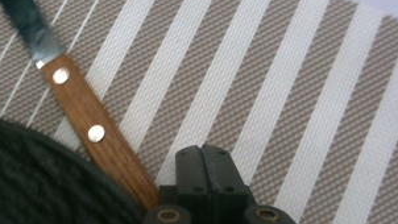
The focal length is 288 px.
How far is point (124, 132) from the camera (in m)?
0.12
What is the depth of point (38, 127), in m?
0.12
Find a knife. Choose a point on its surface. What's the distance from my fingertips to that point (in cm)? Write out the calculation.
Where the fingertips would meet: pixel (196, 169), depth ≈ 11.2 cm
Knife: pixel (86, 119), depth ≈ 10.5 cm
Ahead = object depth − fingertip depth = 10.5 − 11.2 = -0.7 cm
Right of the fingertips ≈ -4.1 cm
Down from the fingertips ≈ -1.9 cm
Distance = √(ahead² + right² + down²) = √((-0.7)² + (-4.1)² + (-1.9)²) = 4.6 cm
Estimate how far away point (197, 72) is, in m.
0.12
